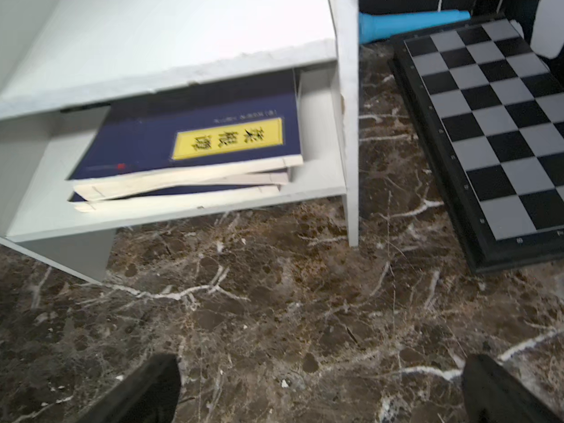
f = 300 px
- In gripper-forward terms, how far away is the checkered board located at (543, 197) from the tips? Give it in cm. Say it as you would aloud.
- twenty-two centimetres
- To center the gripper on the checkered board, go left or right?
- right
